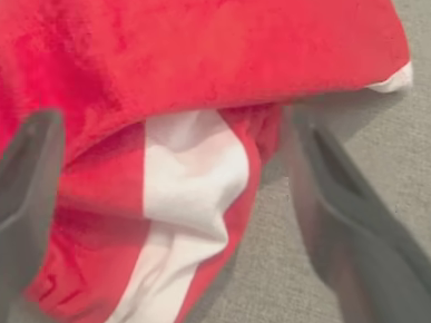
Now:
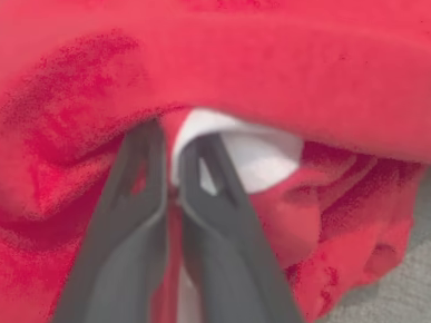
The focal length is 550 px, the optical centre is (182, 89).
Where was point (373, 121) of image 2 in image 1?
[232, 46]
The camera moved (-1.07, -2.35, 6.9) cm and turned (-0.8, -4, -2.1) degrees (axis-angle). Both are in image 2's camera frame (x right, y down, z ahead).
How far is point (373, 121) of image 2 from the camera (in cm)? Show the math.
Same point in image 1: (232, 46)
Lens distortion: small
With the camera's turn undone = (232, 46) rotated by (0.8, 4, 2.1) degrees = (273, 40)
Parallax in x = 273 - 373 = -100 px
Pixels from centre = 273 - 182 = 91 px
Depth = (focal length * move right - pixels from centre * move ahead) / parallax = (550 * (-1.07) - 91 * 6.9) / (-100) = (-588.5 - 627.9) / (-100) = -1216.4 / (-100) = 12.2 cm
